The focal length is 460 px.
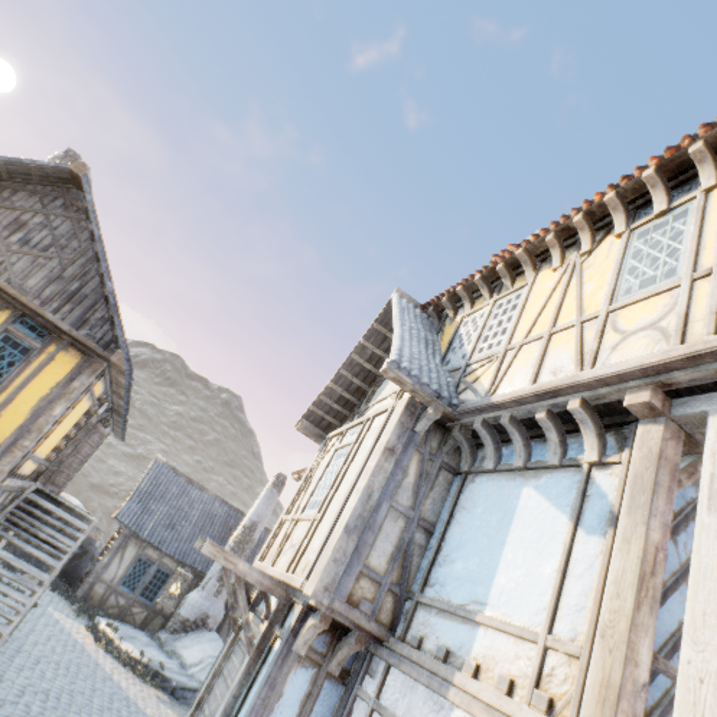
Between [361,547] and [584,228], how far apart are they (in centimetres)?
530

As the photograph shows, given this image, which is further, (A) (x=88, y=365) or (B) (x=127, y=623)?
(B) (x=127, y=623)

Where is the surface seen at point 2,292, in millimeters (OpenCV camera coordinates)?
(-7342, -1366, 9240)

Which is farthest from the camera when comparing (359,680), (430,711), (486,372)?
(486,372)

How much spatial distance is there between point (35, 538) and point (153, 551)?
951 cm

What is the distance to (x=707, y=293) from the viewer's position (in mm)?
4285

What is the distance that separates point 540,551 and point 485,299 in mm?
4682

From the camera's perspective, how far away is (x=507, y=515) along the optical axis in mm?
5479

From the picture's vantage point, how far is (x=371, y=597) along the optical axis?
584 cm

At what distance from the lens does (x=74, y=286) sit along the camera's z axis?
9.70m

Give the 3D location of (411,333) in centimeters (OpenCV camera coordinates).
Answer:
(96, -45, 840)

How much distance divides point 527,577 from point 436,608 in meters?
1.27

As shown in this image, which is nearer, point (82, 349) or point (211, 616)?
point (82, 349)

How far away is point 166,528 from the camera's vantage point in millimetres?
19514

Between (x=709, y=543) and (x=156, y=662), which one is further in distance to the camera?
(x=156, y=662)

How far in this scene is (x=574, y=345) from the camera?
537 centimetres

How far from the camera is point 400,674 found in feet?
17.3

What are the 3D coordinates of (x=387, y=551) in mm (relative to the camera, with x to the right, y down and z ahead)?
(371, 2522, 6096)

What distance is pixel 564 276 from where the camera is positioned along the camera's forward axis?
6626 mm

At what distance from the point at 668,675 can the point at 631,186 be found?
532 cm

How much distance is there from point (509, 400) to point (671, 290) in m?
2.03

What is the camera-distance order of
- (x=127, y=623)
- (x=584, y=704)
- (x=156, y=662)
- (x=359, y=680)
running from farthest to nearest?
(x=127, y=623) → (x=156, y=662) → (x=359, y=680) → (x=584, y=704)

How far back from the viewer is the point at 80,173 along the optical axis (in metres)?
9.68
